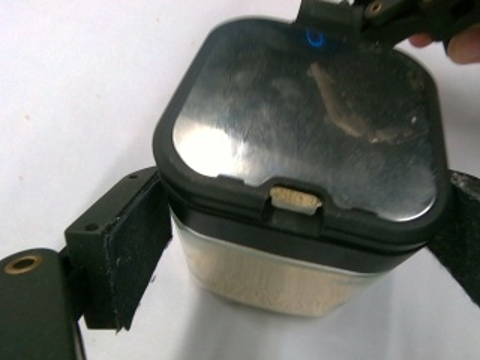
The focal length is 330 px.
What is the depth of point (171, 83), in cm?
21.4
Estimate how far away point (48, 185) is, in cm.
16.6
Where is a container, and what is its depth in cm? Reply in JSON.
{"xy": [299, 144], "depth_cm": 8.8}
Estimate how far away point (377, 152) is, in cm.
8.9
